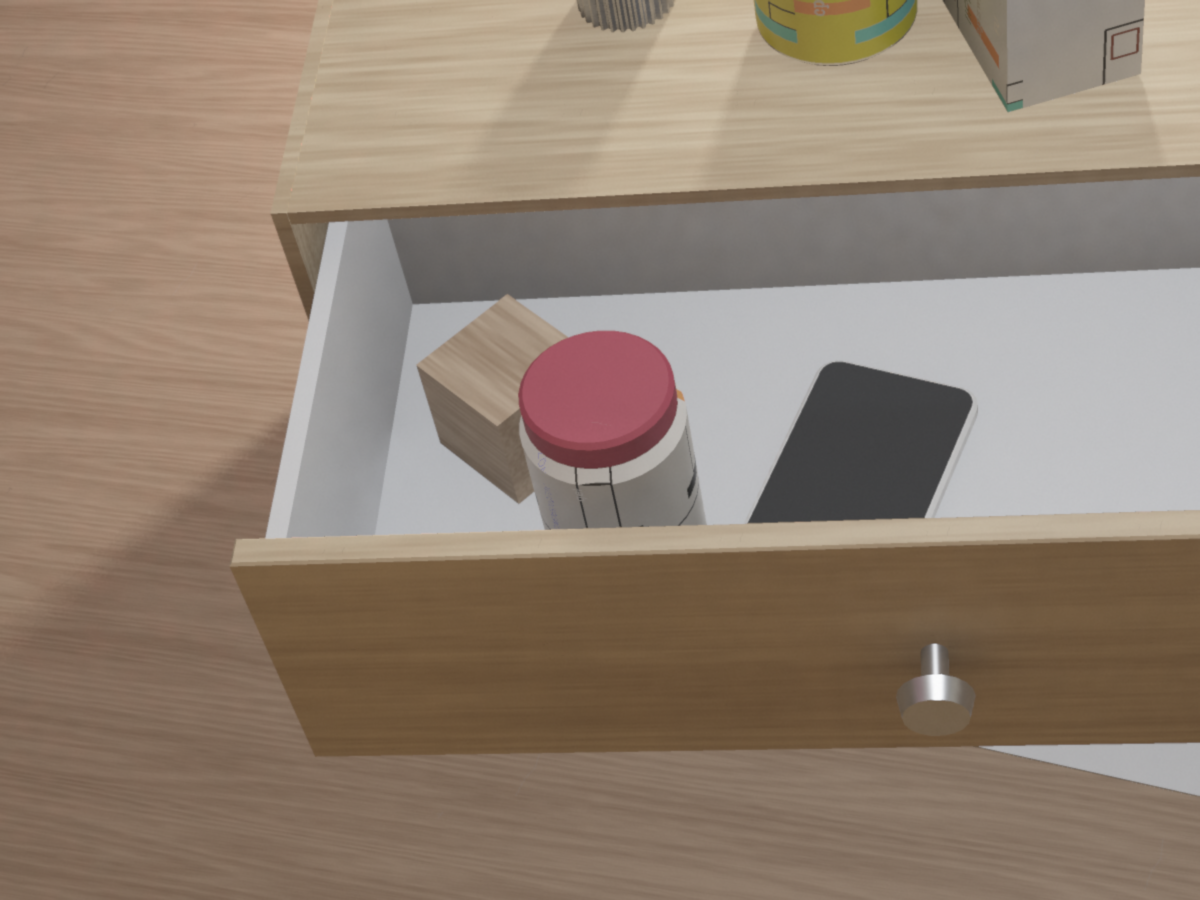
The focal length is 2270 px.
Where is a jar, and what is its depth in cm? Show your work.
Position in the image: (608, 435)
Edges: (523, 449), (688, 421)
Size in the image = sqrt((688 - 523)^2 + (449 - 421)^2) = 167 px
Real size ≈ 6.4 cm
Depth = focal length * real size / size in the image = 2270 * 6.4 / 167 = 87.0 cm
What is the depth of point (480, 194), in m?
0.897
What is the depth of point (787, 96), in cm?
90.8
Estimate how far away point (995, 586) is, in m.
0.786
